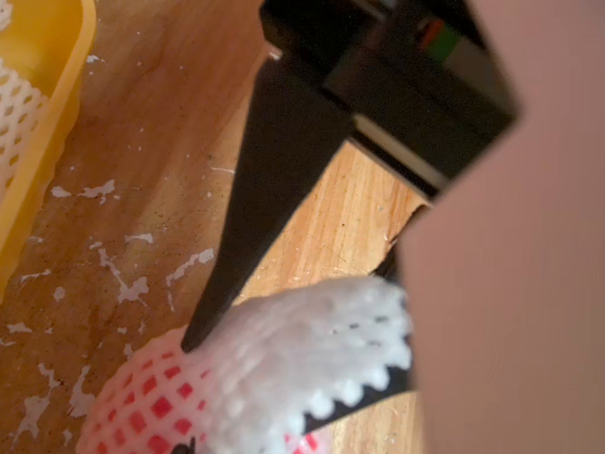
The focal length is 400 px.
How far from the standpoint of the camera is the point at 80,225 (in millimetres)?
180

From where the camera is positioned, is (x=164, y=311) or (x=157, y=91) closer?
(x=164, y=311)

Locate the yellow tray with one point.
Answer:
(67, 39)

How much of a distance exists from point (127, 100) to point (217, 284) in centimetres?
15.1

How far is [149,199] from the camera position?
0.215 m

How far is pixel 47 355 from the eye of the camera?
0.515 feet

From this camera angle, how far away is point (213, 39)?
0.929 ft

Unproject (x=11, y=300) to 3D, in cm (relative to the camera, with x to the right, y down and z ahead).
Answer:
(-12.2, 2.9, 14.9)

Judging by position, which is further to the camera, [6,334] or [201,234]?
[201,234]

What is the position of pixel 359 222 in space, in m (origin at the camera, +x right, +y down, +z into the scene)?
(0.035, -0.003, 0.288)

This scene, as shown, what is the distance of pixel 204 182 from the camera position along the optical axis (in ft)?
0.819

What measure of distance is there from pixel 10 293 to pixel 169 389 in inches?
3.85

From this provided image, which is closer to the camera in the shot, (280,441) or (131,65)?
(280,441)

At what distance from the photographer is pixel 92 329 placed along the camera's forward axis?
0.175 metres

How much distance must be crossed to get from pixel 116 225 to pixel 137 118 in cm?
6.2

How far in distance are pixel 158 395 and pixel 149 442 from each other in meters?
0.011

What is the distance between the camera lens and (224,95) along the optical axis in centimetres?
28.1

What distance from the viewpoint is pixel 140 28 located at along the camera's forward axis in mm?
234
